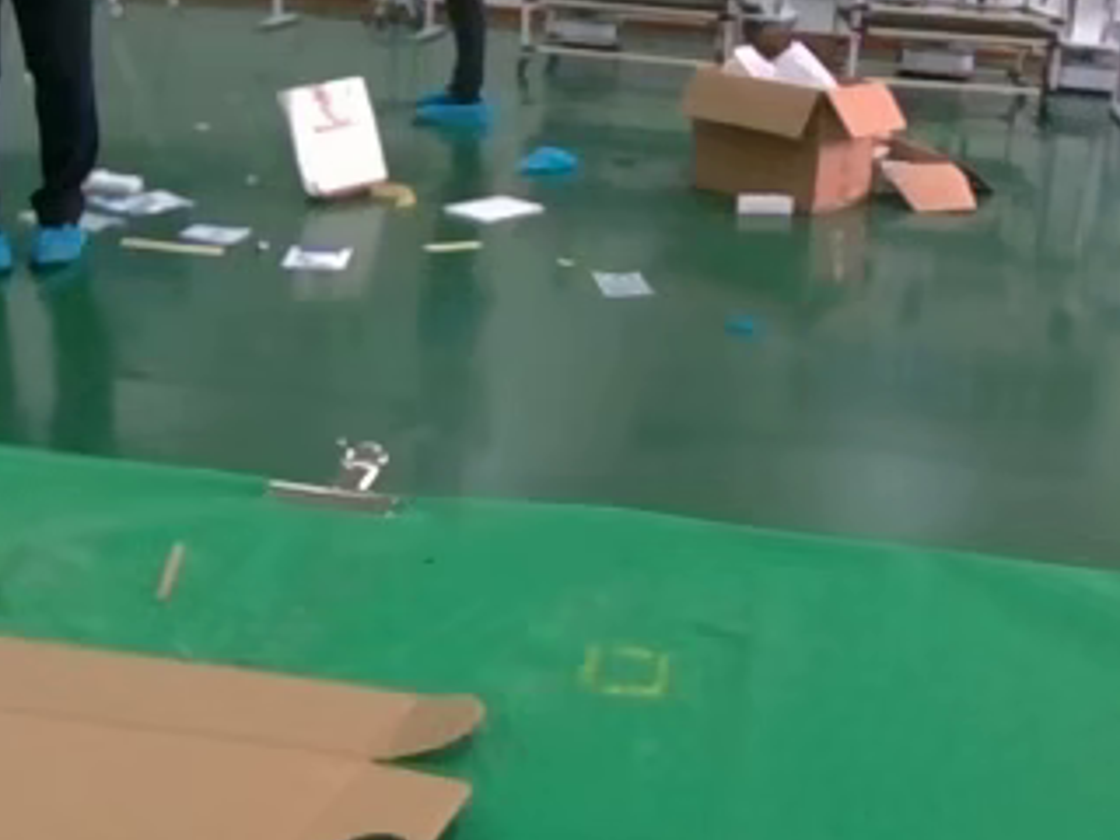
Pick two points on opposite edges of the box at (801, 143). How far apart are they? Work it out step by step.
True size ~ 58.5 cm
Edges: (695, 133), (873, 150)
Size in pixels = sqrt((873 - 695)**2 + (150 - 133)**2) = 179 px
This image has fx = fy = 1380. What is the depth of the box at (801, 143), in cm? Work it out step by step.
Distance = focal length * true size / size in pixels = 1380 * 58.5 / 179 = 451.0 cm
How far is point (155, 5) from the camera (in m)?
6.42
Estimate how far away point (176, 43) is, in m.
5.93
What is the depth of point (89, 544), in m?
0.70
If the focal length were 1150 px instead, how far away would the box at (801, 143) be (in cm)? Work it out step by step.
Distance = focal length * true size / size in pixels = 1150 * 58.5 / 179 = 375.8 cm
